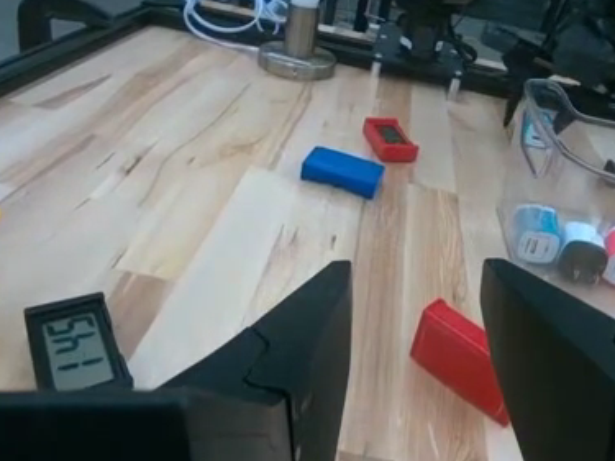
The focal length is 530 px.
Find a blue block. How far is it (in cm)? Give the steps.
Location: (333, 168)
Endpoints: (305, 160), (377, 181)
Span in the image = sqrt((377 - 305)^2 + (181 - 160)^2) = 75 px
Physical span ≈ 6.2 cm
Distance = focal length * physical span / span in the image = 530 * 6.2 / 75 = 43.8 cm
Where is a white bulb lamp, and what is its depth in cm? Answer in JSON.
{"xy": [297, 61], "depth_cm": 64.9}
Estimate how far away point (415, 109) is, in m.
0.632
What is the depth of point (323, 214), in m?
0.400
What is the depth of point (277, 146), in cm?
47.9
